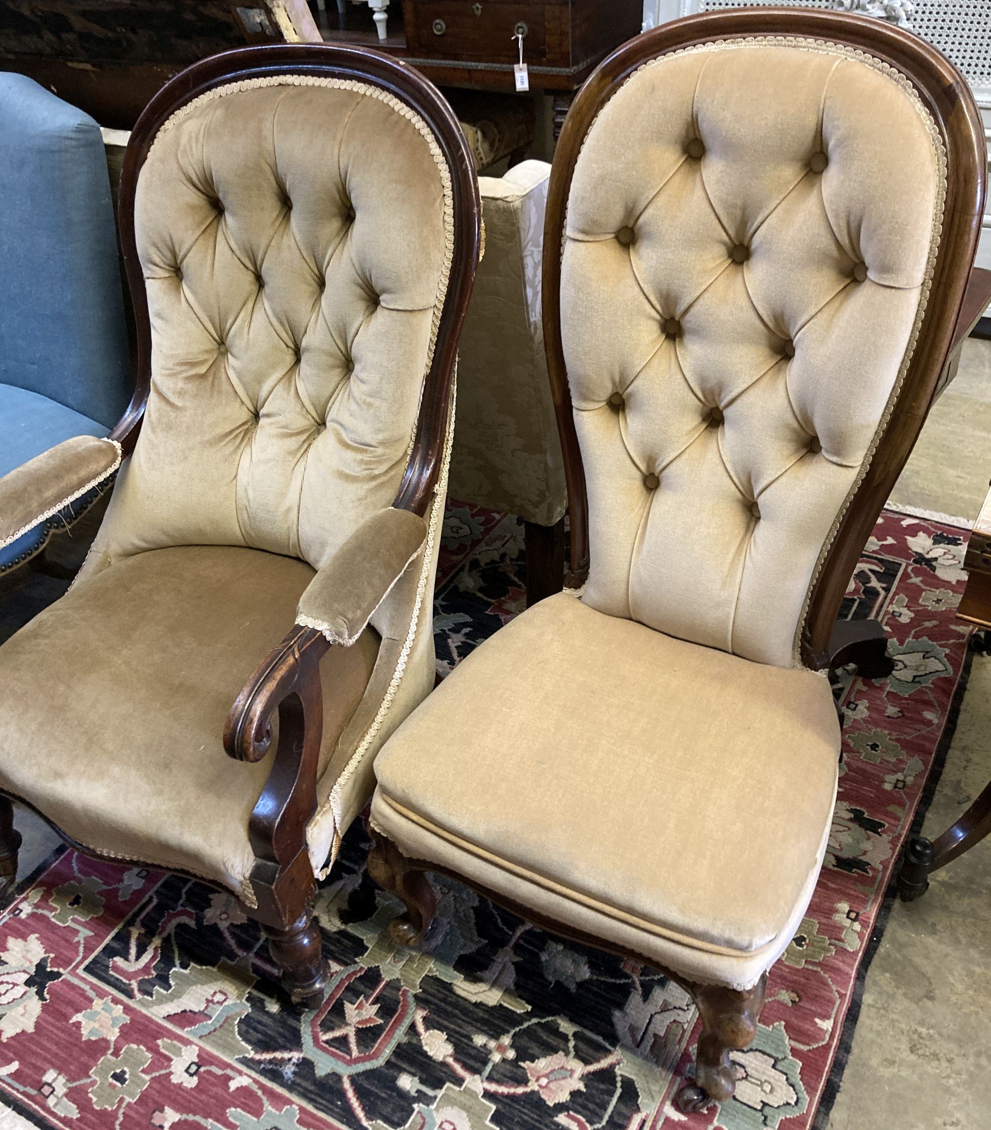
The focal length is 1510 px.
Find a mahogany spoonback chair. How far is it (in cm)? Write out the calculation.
Position in the image: (701, 499)
Edge pixels: (685, 1108), (819, 17)
Size in the image = sqrt((819 - 685)^2 + (1108 - 17)^2) = 1099 px
Actual size: about 117.2 cm
Depth = focal length * actual size / size in the image = 1510 * 117.2 / 1099 = 161.0 cm
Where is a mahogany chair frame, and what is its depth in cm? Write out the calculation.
Position in the image: (867, 497)
Edge pixels: (677, 1099), (851, 15)
Size in the image = sqrt((851 - 677)^2 + (1099 - 15)^2) = 1098 px
Actual size: about 115.1 cm
Depth = focal length * actual size / size in the image = 1510 * 115.1 / 1098 = 158.3 cm
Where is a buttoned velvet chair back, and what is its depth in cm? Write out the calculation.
Position in the image: (740, 320)
Edge pixels: (695, 641), (786, 39)
Size in the image = sqrt((786 - 695)^2 + (641 - 39)^2) = 609 px
Actual size: about 65.3 cm
Depth = focal length * actual size / size in the image = 1510 * 65.3 / 609 = 161.9 cm
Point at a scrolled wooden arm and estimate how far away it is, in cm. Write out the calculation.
Position in the image: (287, 767)
Edge pixels: (276, 923), (296, 625)
Size in the image = sqrt((296 - 276)^2 + (923 - 625)^2) = 299 px
Actual size: about 31.5 cm
Depth = focal length * actual size / size in the image = 1510 * 31.5 / 299 = 159.1 cm
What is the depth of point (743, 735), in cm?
162.6
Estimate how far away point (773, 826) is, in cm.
153.6
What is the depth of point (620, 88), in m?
1.604
